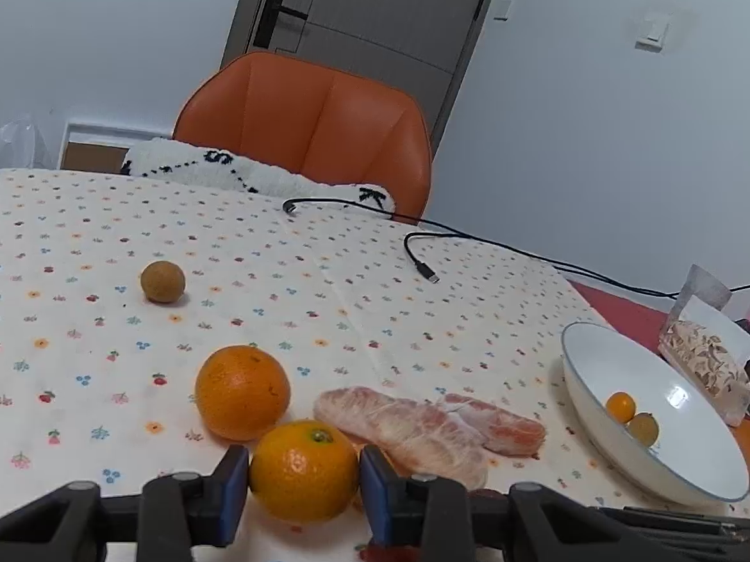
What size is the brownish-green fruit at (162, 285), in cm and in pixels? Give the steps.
Real span ≈ 2.5 cm
Opposite edges: (162, 261), (162, 303)
Apparent span = 303 - 261 = 42 px
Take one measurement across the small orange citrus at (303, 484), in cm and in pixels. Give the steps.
Real span ≈ 3.3 cm
Opposite edges: (303, 420), (303, 522)
Apparent span = 522 - 420 = 102 px
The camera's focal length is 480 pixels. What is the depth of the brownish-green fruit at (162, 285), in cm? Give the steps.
Distance = focal length × real span / apparent span = 480 × 2.5 / 42 = 28.6 cm
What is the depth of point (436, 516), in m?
0.086
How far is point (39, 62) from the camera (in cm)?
121.8
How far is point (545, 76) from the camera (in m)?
1.183
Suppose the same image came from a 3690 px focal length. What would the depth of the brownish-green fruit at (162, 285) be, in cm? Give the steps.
Distance = focal length × real span / apparent span = 3690 × 2.5 / 42 = 219.6 cm
